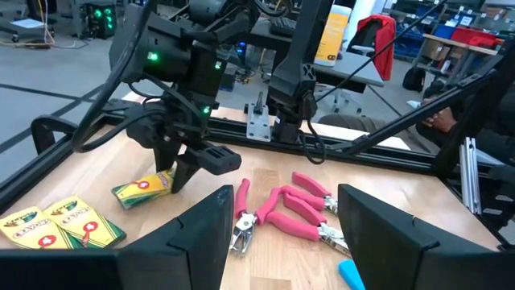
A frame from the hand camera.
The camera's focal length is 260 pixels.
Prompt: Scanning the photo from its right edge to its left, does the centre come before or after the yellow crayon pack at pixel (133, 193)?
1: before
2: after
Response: 1

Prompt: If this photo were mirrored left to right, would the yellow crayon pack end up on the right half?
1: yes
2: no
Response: 1

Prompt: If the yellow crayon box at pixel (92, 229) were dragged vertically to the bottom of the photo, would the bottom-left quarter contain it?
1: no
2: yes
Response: 2

